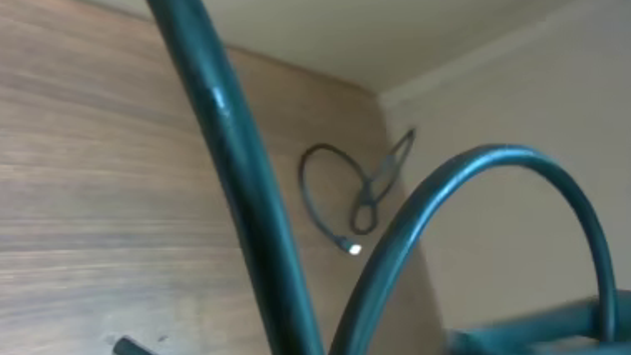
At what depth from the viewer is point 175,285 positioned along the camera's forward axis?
0.49 m

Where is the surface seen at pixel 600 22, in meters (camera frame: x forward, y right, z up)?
(0.725, 0.384, 0.208)

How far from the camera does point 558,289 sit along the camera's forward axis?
738 mm

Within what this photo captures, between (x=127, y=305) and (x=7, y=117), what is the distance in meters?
0.17

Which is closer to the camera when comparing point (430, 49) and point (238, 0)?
point (238, 0)

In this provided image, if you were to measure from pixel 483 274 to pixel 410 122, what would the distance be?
273 millimetres

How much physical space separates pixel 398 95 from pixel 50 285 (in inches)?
25.30

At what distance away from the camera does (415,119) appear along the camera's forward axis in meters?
0.89

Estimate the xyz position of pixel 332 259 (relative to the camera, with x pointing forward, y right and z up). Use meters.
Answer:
(0.679, 0.022, -0.104)

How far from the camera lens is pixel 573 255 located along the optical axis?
728 millimetres

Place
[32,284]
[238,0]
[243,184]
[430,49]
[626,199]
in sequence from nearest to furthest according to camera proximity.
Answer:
[243,184] → [32,284] → [238,0] → [626,199] → [430,49]

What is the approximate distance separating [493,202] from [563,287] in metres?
0.16

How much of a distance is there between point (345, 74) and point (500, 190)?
29.0cm

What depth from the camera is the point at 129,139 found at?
506 millimetres

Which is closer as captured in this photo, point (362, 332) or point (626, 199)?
point (362, 332)

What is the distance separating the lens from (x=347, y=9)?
2.141 feet

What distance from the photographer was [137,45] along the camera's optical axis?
0.55 metres

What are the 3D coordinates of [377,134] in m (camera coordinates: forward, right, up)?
(0.885, 0.101, 0.069)

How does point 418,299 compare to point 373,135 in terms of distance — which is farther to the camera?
point 373,135

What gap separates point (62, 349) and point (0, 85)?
20.8 centimetres

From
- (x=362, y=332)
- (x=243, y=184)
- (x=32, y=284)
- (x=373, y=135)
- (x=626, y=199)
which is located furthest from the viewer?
(x=373, y=135)

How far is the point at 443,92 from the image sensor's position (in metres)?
0.86

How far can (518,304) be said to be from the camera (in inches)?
30.33
